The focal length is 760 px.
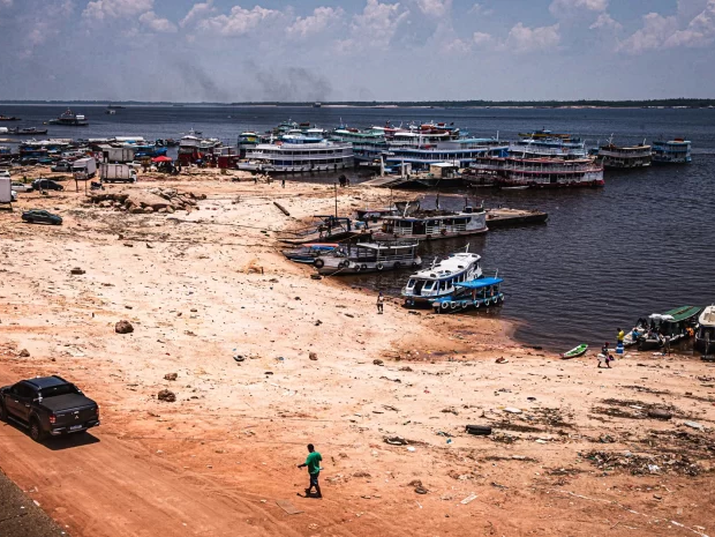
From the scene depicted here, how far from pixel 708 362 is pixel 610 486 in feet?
68.7

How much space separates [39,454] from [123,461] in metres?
2.24

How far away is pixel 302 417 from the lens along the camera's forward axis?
2455cm

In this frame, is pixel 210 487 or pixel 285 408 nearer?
pixel 210 487

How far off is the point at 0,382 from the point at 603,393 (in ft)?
71.3

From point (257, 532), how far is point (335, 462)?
433 cm

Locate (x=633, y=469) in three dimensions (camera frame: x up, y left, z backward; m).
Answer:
(-5.84, -8.04, -21.90)

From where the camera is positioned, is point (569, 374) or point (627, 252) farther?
point (627, 252)

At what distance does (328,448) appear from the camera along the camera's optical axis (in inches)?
867

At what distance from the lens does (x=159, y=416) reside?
77.0 feet

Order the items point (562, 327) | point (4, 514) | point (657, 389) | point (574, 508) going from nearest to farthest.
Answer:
point (4, 514), point (574, 508), point (657, 389), point (562, 327)

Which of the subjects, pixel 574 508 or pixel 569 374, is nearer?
pixel 574 508

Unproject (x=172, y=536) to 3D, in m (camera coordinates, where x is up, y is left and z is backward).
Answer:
(-5.88, 4.07, -16.65)

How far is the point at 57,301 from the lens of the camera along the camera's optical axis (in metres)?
35.6

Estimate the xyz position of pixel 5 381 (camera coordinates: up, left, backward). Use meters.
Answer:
(-3.68, 11.47, -24.72)

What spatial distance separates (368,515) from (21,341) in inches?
679

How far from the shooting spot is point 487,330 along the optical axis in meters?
44.2

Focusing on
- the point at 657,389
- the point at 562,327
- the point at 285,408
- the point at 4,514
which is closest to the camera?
the point at 4,514

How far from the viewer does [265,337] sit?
34797mm

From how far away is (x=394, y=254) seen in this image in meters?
59.1

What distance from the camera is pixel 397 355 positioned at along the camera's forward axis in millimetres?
36388

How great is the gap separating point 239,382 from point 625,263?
44.6 m

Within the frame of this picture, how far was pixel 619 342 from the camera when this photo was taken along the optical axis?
39822mm
